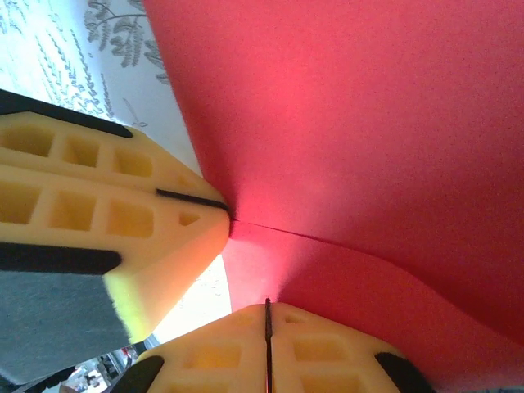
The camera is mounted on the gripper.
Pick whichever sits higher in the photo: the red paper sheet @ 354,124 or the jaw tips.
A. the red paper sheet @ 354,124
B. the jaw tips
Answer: A
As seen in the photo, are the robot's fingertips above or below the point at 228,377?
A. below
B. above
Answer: B
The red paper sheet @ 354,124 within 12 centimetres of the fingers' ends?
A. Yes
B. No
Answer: A
